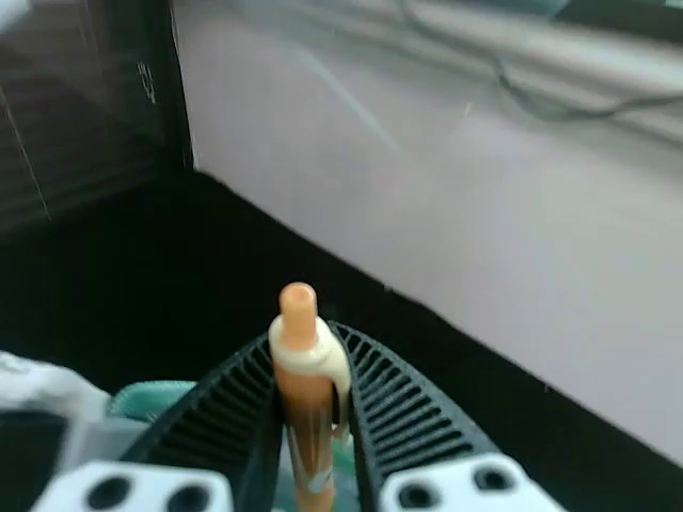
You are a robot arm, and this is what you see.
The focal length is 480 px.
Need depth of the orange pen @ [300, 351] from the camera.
About 9.9 centimeters.
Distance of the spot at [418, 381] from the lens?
About 10.4 centimeters.
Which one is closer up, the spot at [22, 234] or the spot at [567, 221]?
The spot at [567, 221].
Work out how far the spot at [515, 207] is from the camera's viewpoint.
About 42.9 centimeters.
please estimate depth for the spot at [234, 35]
About 57.8 centimeters.
